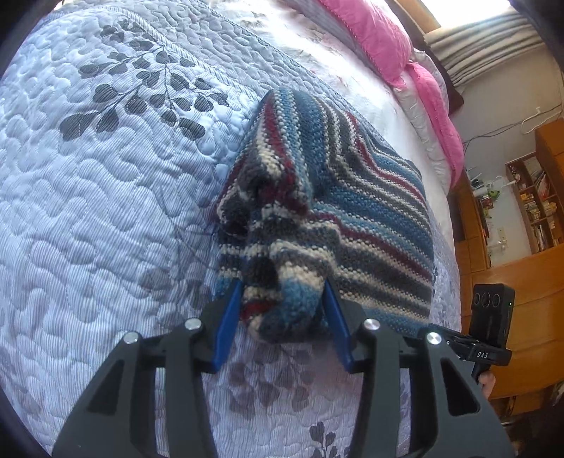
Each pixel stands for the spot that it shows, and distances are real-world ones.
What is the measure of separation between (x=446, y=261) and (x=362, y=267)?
0.63 meters

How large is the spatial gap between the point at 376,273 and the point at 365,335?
0.350ft

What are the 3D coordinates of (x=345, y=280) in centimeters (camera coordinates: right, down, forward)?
(4.6, 3.6, 15.2)

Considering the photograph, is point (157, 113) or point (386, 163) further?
point (386, 163)

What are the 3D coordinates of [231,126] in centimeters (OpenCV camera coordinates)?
(-5.1, -10.6, 19.5)

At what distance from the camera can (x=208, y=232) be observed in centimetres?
16.9

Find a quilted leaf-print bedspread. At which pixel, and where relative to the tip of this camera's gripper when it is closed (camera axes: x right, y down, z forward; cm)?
[105, 197], offset (-11.6, -5.8, -2.4)

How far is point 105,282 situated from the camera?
0.10 m

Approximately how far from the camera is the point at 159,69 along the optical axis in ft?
0.46

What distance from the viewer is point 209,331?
7.7cm

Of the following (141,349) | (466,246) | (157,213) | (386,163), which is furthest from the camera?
(466,246)

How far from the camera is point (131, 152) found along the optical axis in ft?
0.40

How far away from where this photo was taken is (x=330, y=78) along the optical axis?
0.34m

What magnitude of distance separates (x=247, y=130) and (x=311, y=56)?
28.2 cm

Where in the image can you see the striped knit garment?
(338, 211)

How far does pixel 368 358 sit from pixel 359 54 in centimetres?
86.9

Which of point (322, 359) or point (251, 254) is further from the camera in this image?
point (322, 359)

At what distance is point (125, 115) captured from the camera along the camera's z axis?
0.384ft

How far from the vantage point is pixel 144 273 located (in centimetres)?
12.0
